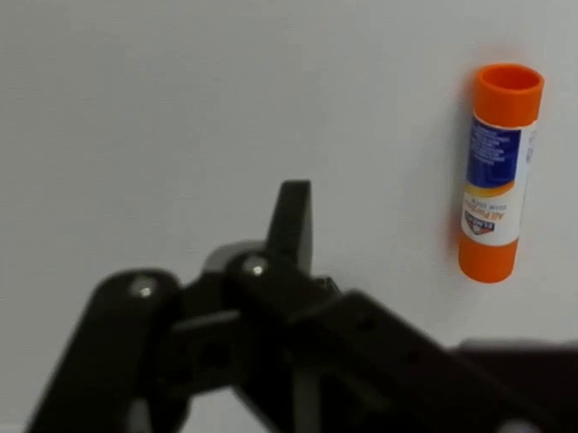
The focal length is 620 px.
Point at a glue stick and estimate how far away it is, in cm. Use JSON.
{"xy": [509, 87], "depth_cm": 26.2}
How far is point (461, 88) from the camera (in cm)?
26.8
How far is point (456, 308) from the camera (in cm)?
33.7
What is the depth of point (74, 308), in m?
0.30
